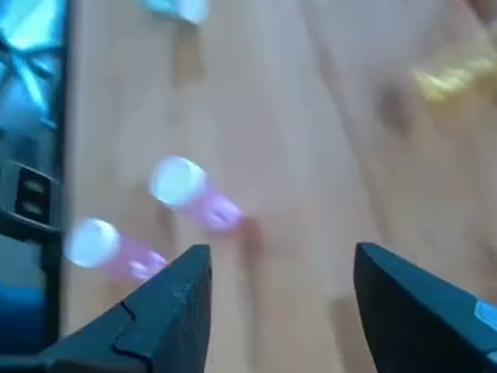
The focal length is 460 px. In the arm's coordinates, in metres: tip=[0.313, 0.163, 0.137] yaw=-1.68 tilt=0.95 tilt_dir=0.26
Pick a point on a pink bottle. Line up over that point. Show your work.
Pink bottle: pixel (183, 189)
Spot straight below the gripper: (398, 347)
Error right in the image ≈ -0.085 m
Error up in the image ≈ 0.074 m
Image right, in the arm's axes = (cos(yaw), sin(yaw)) = (cos(-1.68), sin(-1.68)) = (-0.109, -0.994)
Image up, in the arm's axes = (-sin(yaw), cos(yaw)) = (0.994, -0.109)
Move = error right × image right + error up × image up = -0.085 × (-0.109, -0.994) + 0.074 × (0.994, -0.109) = (0.083, 0.076) m
Target = tip + move = (0.313, 0.163) + (0.083, 0.076) = (0.396, 0.239) m
Distance to move = √(0.083² + 0.076²) = 0.113 m
Lined up before the move (within 0.02 m)? 0.113 ≥ 0.02, so no
